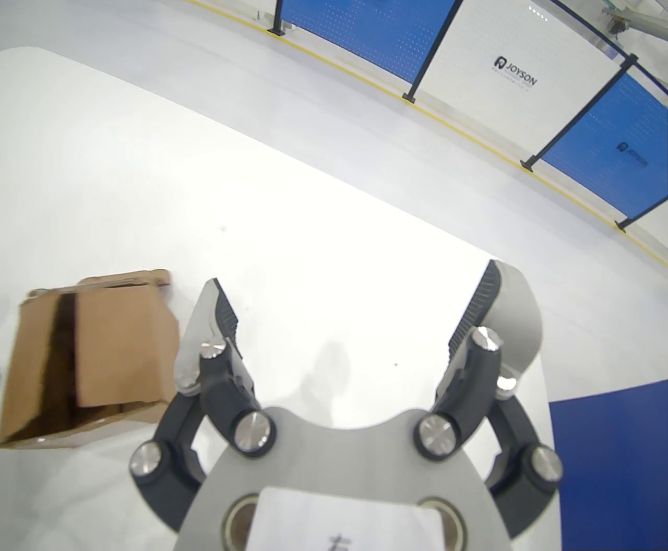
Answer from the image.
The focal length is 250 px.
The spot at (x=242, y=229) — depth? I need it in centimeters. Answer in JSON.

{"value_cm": 30.5}

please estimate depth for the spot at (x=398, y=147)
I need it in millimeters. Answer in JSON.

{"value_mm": 1989}

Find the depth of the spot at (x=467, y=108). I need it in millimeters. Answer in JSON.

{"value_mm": 2531}

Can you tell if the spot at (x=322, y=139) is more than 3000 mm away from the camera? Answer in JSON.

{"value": false}

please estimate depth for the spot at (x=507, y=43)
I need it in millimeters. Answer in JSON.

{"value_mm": 2022}

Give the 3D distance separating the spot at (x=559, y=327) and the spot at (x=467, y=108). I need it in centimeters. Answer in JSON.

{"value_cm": 221.3}

